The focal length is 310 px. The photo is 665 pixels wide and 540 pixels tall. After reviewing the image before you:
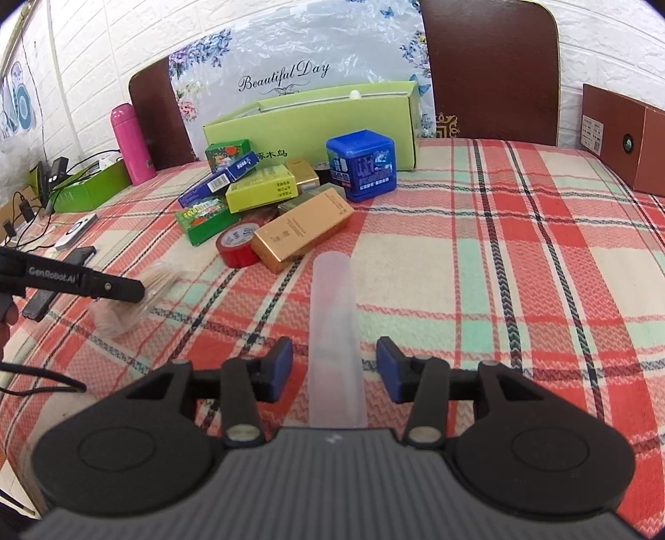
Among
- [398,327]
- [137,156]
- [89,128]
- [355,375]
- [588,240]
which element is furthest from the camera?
[89,128]

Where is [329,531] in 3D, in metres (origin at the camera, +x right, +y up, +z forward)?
(0.000, -0.038, 0.033)

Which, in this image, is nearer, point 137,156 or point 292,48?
point 292,48

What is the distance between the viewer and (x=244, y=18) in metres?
0.399

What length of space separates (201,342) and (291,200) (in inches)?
6.06

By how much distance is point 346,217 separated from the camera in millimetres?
252

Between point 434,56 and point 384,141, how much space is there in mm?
230

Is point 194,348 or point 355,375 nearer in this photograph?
point 355,375

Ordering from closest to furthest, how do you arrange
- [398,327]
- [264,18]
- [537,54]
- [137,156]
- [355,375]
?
[355,375], [398,327], [537,54], [264,18], [137,156]

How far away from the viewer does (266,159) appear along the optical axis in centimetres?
37.8

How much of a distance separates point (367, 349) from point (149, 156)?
2.231 feet

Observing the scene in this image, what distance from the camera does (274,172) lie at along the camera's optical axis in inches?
12.20

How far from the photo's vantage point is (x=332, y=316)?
14.6cm

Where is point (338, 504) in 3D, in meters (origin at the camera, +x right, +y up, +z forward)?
(0.001, -0.037, 0.038)

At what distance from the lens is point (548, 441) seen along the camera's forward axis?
44 mm

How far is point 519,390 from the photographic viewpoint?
7.0cm

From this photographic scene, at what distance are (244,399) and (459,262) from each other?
0.186 m

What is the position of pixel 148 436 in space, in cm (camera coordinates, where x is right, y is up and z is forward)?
(-3.8, -3.4, 4.8)

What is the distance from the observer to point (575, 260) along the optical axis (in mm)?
189

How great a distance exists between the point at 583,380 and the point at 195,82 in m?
0.682

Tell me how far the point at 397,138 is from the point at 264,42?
1.024ft

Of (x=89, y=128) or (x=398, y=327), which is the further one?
(x=89, y=128)

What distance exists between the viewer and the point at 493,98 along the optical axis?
370mm
